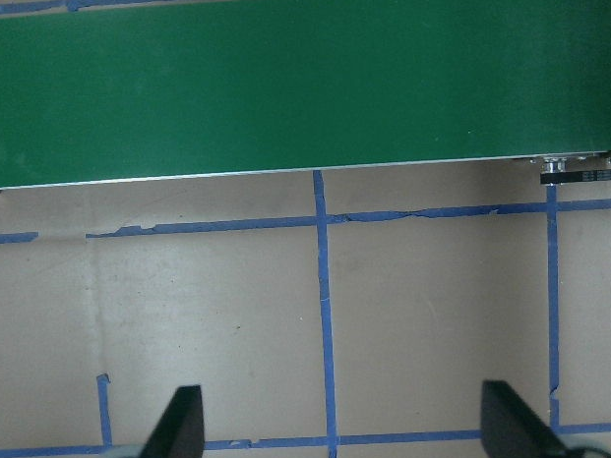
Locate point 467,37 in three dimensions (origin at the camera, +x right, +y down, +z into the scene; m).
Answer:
(0.143, -0.168, 0.399)

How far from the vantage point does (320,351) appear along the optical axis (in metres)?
0.495

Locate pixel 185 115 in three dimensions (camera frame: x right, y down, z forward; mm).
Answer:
(-108, -103, 411)

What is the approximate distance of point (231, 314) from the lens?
0.494 meters

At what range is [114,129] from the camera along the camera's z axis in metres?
0.414

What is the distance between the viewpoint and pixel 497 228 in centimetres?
47.9

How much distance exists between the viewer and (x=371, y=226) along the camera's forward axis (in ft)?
1.582

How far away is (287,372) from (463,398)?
0.194 m

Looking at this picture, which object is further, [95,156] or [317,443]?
[317,443]

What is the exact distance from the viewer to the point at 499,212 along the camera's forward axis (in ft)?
1.567

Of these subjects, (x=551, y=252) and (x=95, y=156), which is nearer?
(x=95, y=156)

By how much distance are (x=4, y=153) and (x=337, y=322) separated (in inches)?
14.34

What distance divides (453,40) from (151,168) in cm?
29.3

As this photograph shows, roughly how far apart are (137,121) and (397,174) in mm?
261

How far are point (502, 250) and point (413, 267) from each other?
0.311ft

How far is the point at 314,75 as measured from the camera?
1.328 ft

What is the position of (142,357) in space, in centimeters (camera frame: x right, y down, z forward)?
(-18.0, 14.1, 50.1)

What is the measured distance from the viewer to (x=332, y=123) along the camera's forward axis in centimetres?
40.8

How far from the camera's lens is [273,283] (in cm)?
49.0

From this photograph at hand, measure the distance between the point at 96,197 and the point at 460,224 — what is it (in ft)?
1.274
